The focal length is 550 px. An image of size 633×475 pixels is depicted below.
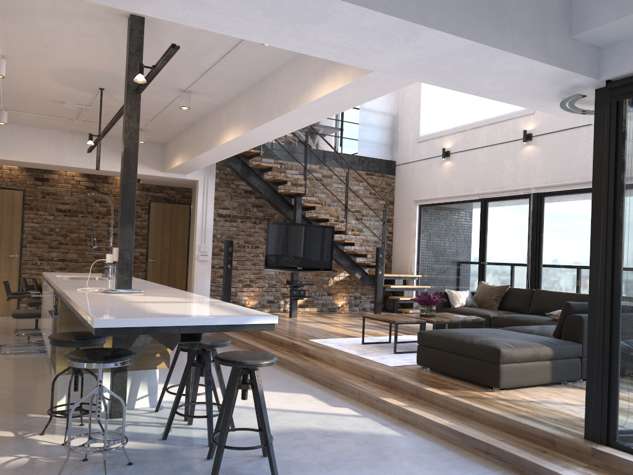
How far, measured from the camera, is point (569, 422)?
3516 mm

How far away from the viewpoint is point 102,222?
984cm

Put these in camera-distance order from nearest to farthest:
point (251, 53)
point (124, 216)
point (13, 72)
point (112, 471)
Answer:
point (112, 471), point (124, 216), point (251, 53), point (13, 72)

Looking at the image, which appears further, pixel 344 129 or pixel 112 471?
pixel 344 129

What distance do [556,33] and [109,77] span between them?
13.6ft

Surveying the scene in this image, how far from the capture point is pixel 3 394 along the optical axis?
4.35m

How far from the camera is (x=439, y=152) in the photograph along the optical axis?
31.9 feet

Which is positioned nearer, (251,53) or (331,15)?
(331,15)

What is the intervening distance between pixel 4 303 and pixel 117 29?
6.65 metres

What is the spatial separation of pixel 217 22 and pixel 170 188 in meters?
8.23

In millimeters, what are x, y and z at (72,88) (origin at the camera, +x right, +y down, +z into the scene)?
(-2582, -1663, 5803)

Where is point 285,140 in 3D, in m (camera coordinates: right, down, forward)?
(-0.48, -1.65, 8.58)

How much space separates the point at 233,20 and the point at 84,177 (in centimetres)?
810

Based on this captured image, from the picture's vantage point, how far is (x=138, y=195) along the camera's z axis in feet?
33.2

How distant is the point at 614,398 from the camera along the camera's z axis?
3071mm

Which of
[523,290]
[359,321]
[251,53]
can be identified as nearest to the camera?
[251,53]

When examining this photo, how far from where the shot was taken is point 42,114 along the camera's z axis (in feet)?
23.0

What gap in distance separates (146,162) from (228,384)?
20.2ft

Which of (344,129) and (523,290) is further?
(344,129)

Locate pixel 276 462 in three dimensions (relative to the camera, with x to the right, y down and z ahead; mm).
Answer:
(-219, 1171, 2960)

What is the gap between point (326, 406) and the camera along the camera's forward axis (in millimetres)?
4396

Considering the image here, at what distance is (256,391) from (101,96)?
410 cm

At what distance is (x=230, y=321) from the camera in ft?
8.16
